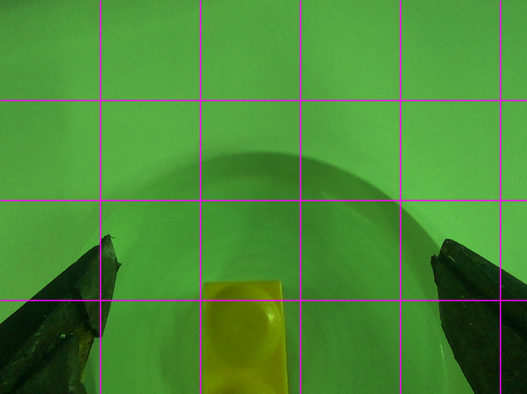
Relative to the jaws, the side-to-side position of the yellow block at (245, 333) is 0.6 cm to the left.
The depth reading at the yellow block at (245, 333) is 13.4 cm.
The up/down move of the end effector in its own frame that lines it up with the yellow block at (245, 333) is 4.6 cm down.
